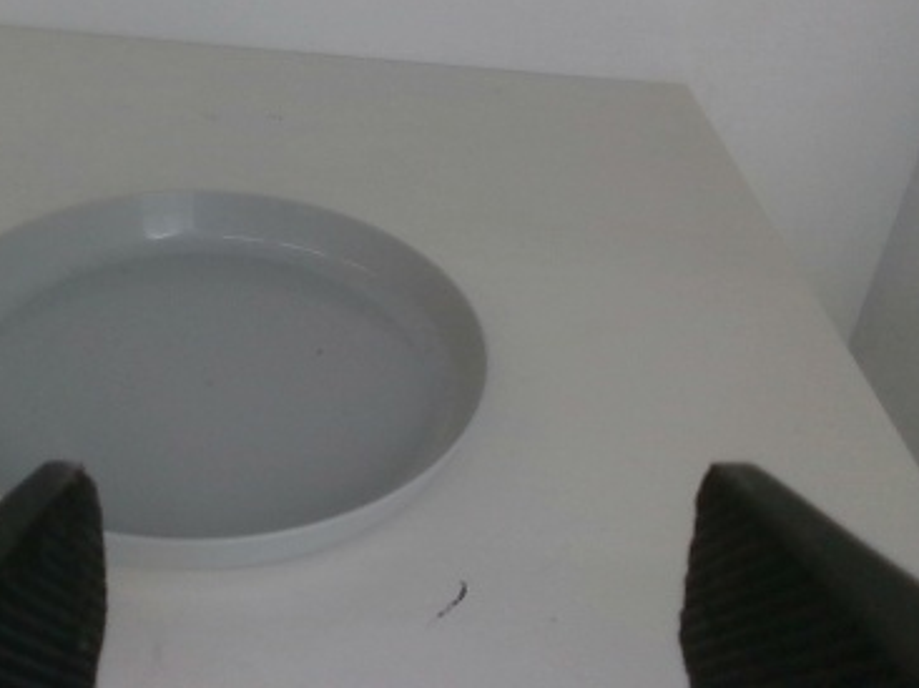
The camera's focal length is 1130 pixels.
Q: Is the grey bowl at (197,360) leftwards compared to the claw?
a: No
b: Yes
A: b: Yes
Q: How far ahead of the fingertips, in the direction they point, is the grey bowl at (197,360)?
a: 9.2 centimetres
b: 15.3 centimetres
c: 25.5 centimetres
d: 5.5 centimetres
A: c: 25.5 centimetres
